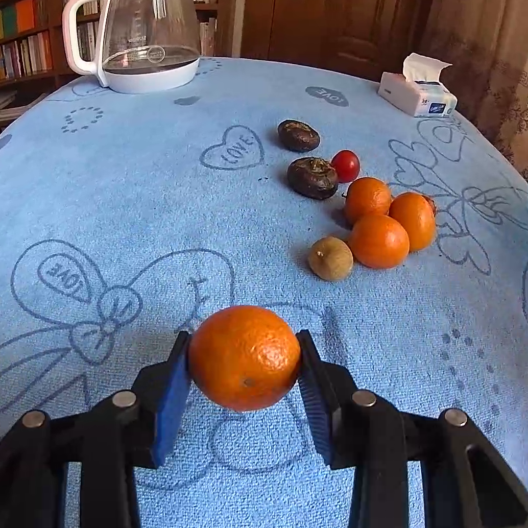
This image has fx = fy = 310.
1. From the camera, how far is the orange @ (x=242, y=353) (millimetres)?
96 mm
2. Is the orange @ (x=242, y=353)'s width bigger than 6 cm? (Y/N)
N
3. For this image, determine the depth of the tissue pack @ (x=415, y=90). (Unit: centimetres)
39.1 cm
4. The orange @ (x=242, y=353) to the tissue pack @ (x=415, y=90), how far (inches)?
19.7 in
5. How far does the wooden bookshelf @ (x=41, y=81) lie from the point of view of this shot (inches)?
48.7 in
